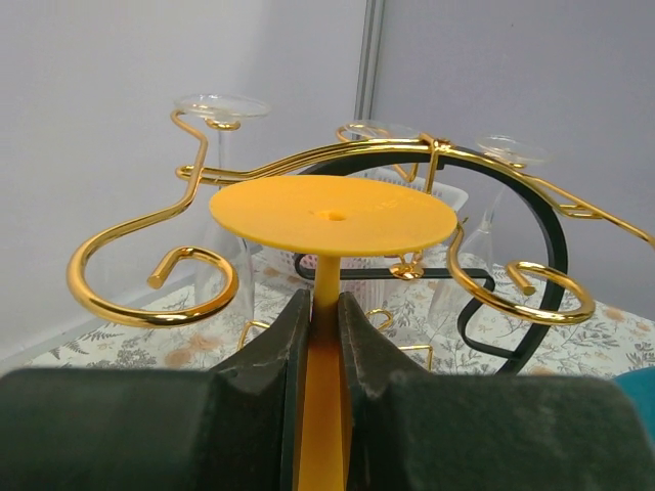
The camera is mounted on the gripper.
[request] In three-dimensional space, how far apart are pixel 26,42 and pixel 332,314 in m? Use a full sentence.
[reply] Going straight from pixel 26,42 to pixel 332,314 covers 0.421 m.
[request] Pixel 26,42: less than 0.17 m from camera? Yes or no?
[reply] no
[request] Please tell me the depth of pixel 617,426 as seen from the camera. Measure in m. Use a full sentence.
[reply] The z-distance from the camera to pixel 617,426 is 0.031 m.
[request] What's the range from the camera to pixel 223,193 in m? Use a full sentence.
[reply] In this image, the depth of pixel 223,193 is roughly 0.124 m.
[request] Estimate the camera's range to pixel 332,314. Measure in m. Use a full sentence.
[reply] From the lens, pixel 332,314 is about 0.128 m away.
